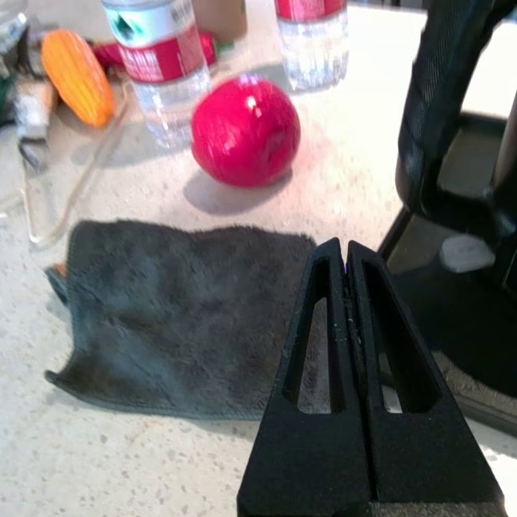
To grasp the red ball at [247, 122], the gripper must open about 3 inches.
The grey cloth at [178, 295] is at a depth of 11 inches.
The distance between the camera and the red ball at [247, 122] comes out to 13 inches.
